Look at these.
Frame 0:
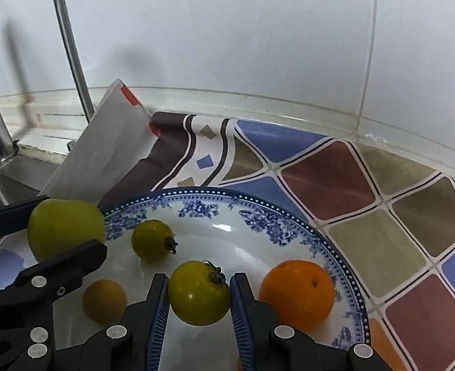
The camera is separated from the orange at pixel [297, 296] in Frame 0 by twelve centimetres.
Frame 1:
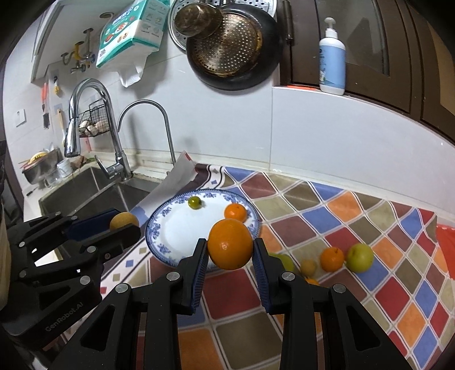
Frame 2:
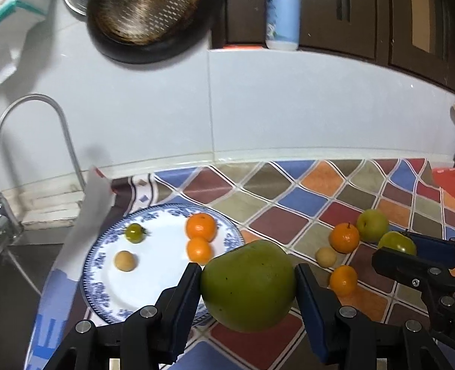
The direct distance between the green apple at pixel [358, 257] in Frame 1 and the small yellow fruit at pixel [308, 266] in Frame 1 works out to nine centimetres.
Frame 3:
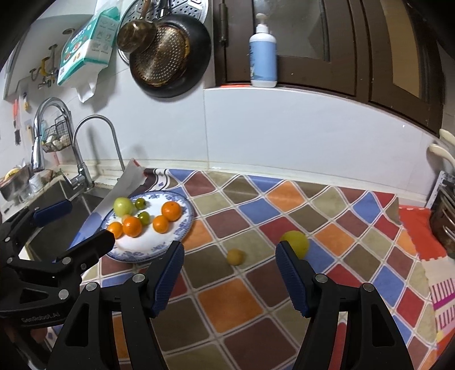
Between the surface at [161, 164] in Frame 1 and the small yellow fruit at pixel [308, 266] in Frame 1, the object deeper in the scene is the surface at [161, 164] in Frame 1.
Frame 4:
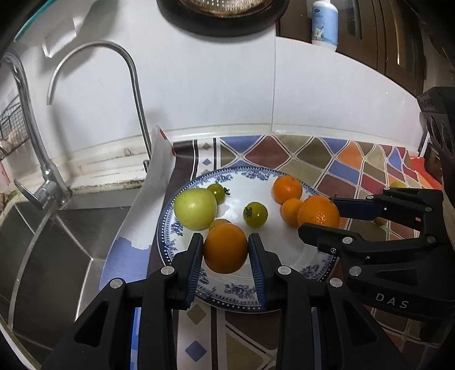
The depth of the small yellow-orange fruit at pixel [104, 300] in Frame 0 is thirteen centimetres.
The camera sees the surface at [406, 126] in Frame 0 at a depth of twenty centimetres.
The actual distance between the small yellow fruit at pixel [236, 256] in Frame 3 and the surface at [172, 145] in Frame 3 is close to thirty-four centimetres.
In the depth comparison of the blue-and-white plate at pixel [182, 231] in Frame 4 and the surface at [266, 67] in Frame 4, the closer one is the blue-and-white plate at pixel [182, 231] in Frame 4.
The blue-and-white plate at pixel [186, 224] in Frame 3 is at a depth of thirty-three centimetres.
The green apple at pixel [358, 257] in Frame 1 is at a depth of twenty centimetres.
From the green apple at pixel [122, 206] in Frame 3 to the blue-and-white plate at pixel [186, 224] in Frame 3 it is sixteen centimetres.
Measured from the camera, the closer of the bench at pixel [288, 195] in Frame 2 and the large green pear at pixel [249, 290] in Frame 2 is the large green pear.
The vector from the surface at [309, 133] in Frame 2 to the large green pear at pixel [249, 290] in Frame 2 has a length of thirty-nine centimetres.
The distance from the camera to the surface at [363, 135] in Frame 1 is twenty-eight centimetres.
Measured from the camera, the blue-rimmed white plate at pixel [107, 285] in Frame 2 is twenty-four centimetres away.
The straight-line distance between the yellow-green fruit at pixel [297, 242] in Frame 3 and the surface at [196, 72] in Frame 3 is thirty-nine centimetres.
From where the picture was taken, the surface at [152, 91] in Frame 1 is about forty-four centimetres away.
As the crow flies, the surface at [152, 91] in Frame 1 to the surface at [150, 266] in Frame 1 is forty-nine centimetres.
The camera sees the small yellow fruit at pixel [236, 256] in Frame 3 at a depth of twenty-five centimetres.
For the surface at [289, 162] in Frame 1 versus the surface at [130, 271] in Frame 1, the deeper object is the surface at [289, 162] in Frame 1.
